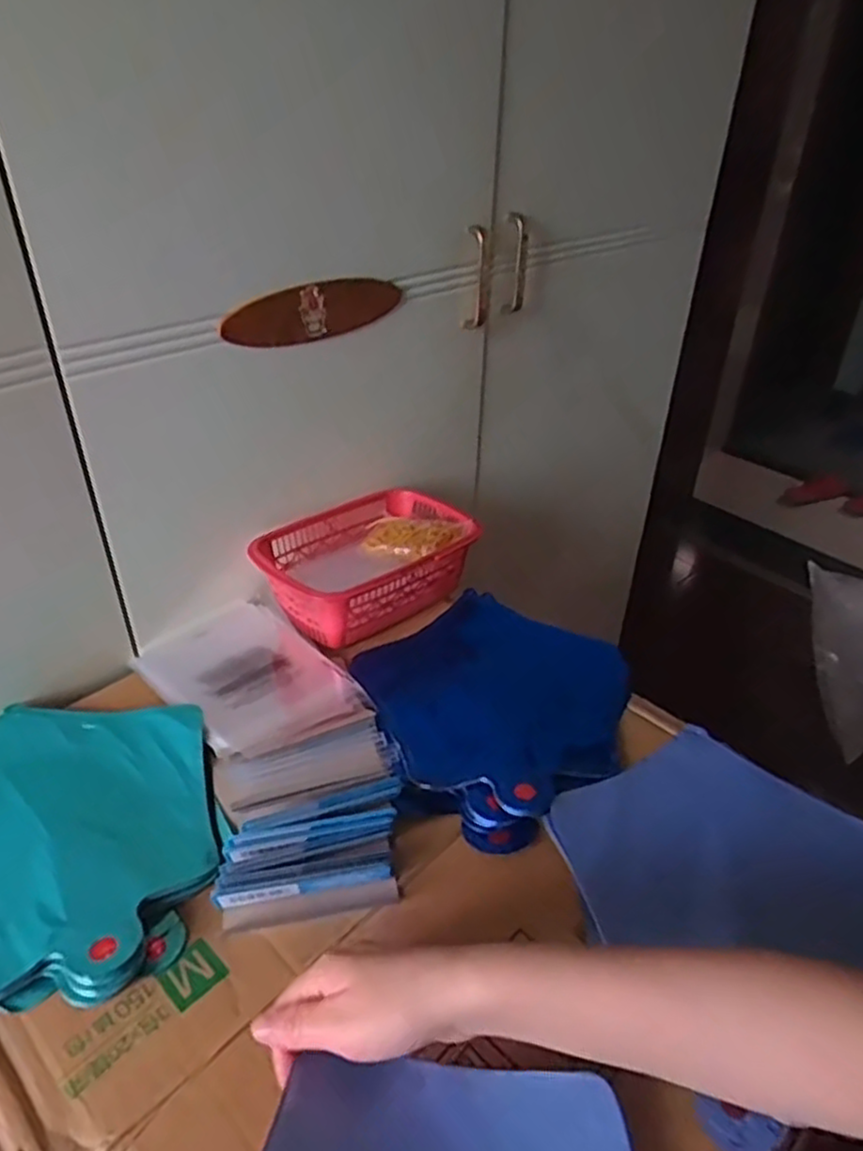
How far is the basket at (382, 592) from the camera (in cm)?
76.1
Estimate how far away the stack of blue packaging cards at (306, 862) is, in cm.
50.2
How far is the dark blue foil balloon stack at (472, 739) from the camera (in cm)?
63.4
